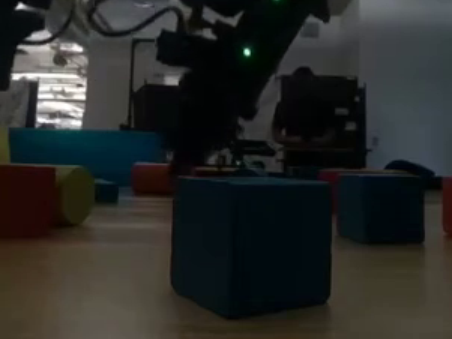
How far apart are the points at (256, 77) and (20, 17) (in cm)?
24.8
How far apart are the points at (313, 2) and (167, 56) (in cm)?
14.7
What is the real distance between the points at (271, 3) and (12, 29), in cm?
26.1
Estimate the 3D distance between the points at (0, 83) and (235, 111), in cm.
32.0
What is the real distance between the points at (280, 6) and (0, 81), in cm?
33.4
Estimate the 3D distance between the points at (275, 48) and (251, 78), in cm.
3.7
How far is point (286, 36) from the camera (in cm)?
46.5
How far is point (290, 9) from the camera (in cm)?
45.9
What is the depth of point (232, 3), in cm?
48.6
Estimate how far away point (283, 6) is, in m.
0.457
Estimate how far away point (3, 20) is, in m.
0.487
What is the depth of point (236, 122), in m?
0.396
